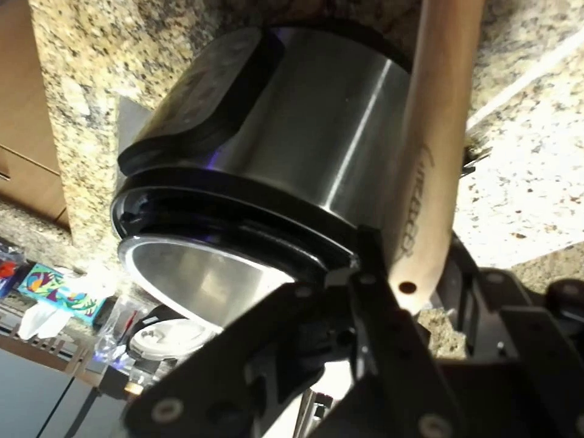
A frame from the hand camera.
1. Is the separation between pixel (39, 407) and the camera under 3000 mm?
No
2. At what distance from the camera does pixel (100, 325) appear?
1462 mm
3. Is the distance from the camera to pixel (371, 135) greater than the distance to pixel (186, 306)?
No
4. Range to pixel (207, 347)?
100 mm
